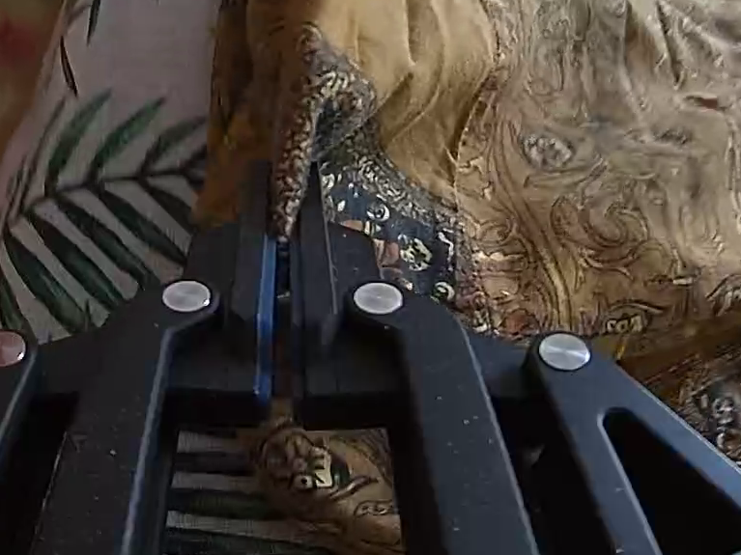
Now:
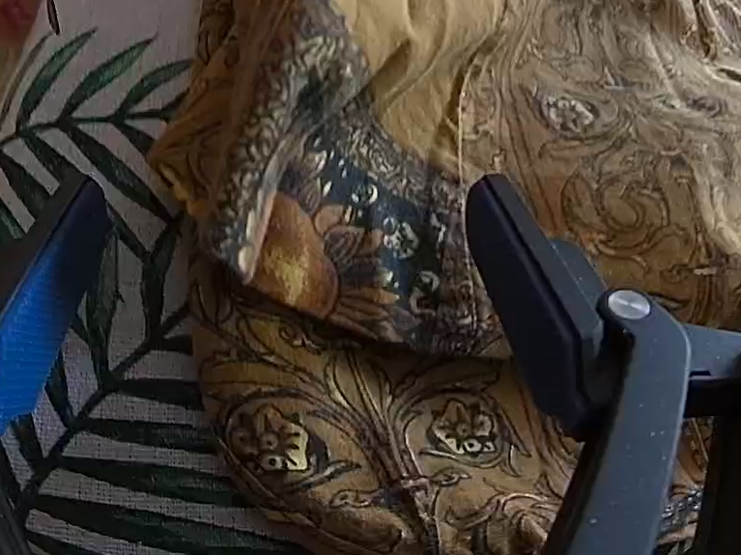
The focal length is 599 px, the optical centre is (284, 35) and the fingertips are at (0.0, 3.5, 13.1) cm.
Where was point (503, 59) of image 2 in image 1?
[506, 94]
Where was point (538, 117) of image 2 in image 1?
[521, 154]
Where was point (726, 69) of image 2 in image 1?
[694, 96]
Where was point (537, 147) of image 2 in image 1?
[522, 179]
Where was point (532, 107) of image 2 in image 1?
[516, 145]
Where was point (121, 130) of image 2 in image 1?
[144, 189]
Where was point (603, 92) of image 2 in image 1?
[579, 129]
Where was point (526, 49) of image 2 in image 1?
[522, 84]
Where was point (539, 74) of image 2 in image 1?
[525, 111]
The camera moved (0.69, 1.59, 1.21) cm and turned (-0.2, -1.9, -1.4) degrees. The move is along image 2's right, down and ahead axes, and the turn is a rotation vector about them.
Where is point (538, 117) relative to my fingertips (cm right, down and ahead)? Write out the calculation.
Match in image 1: (521, 154)
Lens distortion: too large to triangulate
Depth by eye ≈ 14.5 cm
Right of the camera ≈ 6.6 cm
Down from the camera ≈ 2.1 cm
Offset = (right, down, depth) - fingertips = (6.6, 2.1, 14.5) - (0.0, 3.5, 13.1) = (6.6, -1.4, 1.4) cm
Between the fingers? no
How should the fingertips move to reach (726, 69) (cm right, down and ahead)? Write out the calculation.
Match in image 1: (694, 96)
Lens distortion: too large to triangulate
Depth by eye ≈ 17.2 cm
Right of the camera ≈ 15.9 cm
Down from the camera ≈ 1.2 cm
Offset = (right, down, depth) - fingertips = (15.9, 1.2, 17.2) - (0.0, 3.5, 13.1) = (15.9, -2.3, 4.1) cm
Between the fingers? no
